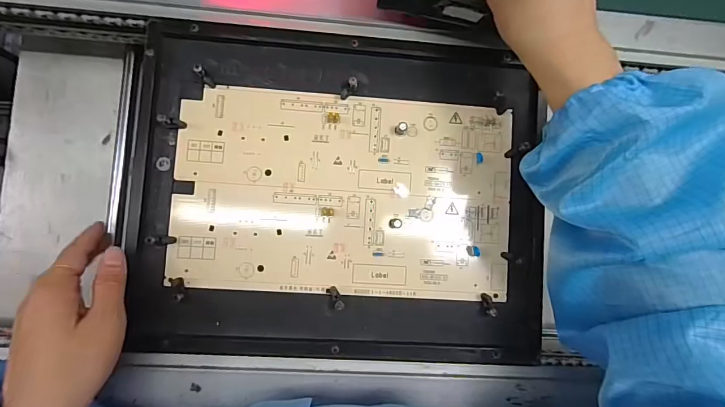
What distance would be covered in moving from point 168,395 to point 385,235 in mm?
216

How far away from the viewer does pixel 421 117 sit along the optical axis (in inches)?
13.89

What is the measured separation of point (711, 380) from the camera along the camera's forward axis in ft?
0.638

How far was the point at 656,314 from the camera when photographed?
0.228 metres

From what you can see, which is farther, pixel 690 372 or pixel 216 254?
pixel 216 254

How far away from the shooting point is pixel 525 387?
33.1 centimetres

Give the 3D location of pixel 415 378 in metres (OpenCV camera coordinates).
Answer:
(0.044, 0.146, 0.326)

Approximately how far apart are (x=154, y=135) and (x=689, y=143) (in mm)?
388

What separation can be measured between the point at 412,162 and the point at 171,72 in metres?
0.223

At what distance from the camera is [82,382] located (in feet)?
0.846

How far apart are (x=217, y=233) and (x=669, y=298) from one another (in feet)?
1.060

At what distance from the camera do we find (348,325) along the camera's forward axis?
13.18 inches

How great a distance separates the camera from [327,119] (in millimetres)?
348

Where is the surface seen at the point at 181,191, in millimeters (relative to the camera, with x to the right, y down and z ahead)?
(-155, -10, 336)

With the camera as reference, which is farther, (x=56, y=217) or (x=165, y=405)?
(x=56, y=217)

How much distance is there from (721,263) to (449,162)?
19.5cm

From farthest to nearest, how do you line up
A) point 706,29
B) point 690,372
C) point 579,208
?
point 706,29, point 579,208, point 690,372

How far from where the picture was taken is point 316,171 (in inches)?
13.55

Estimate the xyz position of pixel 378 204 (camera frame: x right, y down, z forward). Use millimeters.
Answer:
(14, 0, 345)

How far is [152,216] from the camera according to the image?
1.083ft

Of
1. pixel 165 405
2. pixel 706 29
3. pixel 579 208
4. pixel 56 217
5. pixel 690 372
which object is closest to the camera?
pixel 690 372

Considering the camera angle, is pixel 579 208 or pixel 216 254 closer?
pixel 579 208

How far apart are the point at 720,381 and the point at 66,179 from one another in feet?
1.863
